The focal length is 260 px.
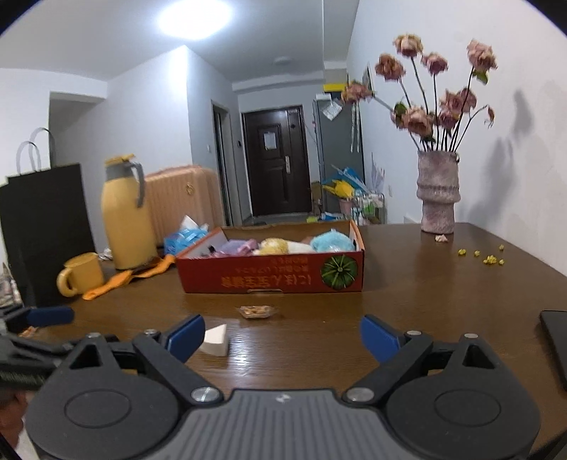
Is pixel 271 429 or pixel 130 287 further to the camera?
pixel 130 287

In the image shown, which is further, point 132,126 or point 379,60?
point 132,126

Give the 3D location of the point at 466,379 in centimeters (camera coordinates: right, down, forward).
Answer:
(4.9, 3.4, 5.3)

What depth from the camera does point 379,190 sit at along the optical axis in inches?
91.65

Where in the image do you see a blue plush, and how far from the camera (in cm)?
(331, 241), 49.3 cm

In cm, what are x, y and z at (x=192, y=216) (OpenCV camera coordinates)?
(-27.8, -11.8, 75.3)

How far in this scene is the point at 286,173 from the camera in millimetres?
4865

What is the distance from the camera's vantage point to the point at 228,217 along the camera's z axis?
13.450 feet

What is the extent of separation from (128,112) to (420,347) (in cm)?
379.6

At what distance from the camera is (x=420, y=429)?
0.041 metres

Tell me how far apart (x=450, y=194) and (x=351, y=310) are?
1.663 feet

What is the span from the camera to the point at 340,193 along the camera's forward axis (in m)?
2.843

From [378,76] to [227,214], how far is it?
3.027 m

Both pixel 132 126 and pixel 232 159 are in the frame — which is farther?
pixel 232 159

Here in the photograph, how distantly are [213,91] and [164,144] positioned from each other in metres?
1.321

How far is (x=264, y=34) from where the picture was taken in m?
2.394

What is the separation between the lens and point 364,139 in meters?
2.780

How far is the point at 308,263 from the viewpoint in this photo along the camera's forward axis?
16.10 inches
